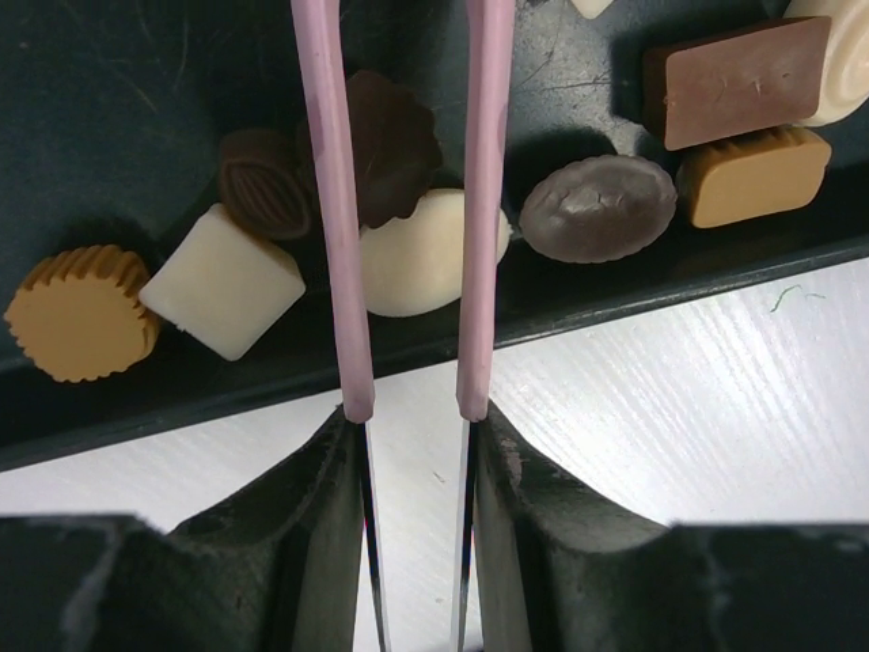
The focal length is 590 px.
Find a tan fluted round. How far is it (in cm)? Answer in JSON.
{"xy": [83, 313], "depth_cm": 12.5}
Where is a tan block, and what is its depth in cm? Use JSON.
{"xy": [755, 175], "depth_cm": 13.5}
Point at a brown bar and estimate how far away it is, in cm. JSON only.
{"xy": [733, 82], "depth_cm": 12.5}
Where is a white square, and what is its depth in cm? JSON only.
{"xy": [222, 281], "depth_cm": 12.8}
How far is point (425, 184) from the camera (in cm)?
12.1
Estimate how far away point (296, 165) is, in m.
0.120
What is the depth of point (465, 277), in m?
0.113
